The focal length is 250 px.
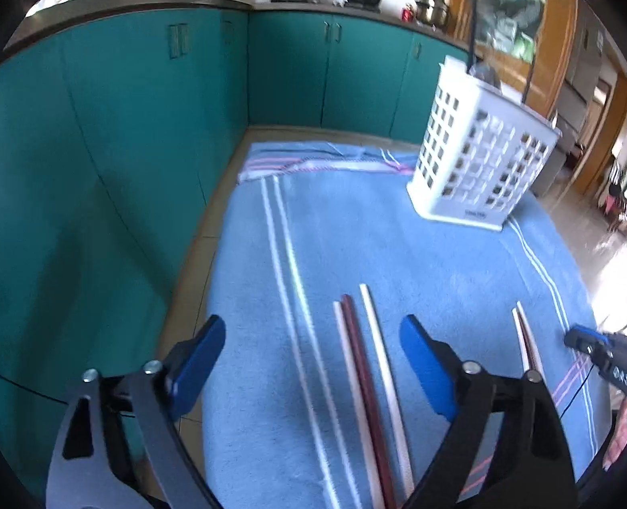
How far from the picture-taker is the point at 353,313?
17.1 centimetres

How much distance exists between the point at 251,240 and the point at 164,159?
1.538 ft

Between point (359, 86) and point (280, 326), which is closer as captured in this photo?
point (280, 326)

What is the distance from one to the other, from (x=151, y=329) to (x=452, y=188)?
2.108 ft

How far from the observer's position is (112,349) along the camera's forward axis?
0.323 metres

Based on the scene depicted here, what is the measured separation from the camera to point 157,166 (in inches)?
18.21

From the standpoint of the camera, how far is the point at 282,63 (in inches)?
39.55

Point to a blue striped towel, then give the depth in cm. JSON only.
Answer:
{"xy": [392, 256], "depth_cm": 20.5}

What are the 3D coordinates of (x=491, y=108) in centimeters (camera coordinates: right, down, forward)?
(16.3, -13.2, 15.1)

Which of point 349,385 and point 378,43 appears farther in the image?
point 378,43

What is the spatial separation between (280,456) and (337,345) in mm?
84

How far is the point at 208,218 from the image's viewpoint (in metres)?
0.844

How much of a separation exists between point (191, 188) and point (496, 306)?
2.547ft

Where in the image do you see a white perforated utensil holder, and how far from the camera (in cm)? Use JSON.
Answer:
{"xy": [480, 155], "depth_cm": 19.5}

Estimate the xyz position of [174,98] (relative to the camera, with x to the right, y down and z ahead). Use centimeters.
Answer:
(-34.9, -39.0, 45.4)

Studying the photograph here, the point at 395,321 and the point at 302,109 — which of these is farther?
the point at 302,109

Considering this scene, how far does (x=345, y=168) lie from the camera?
0.274 m

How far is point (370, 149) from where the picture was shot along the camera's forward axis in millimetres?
310

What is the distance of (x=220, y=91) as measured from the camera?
0.743 m
